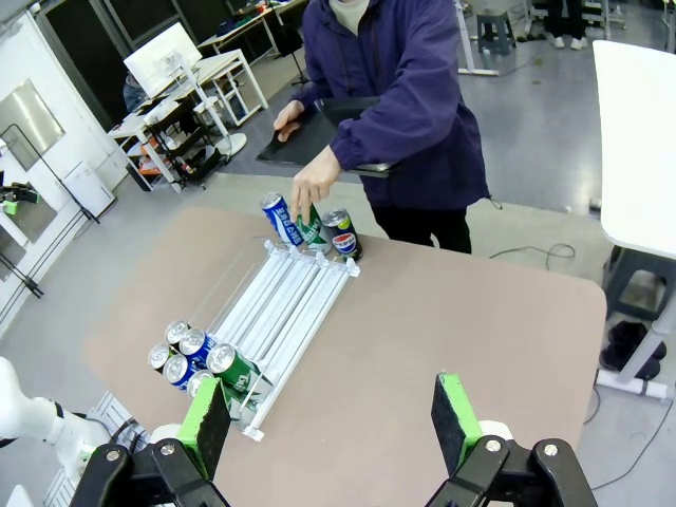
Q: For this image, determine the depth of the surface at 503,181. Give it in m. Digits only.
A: 2.040
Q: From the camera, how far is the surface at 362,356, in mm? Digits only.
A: 641
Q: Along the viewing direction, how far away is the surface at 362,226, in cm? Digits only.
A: 214.5
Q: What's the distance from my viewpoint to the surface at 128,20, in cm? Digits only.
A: 345.6
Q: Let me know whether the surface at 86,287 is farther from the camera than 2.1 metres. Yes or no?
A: yes
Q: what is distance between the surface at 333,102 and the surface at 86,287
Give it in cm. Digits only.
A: 304.5
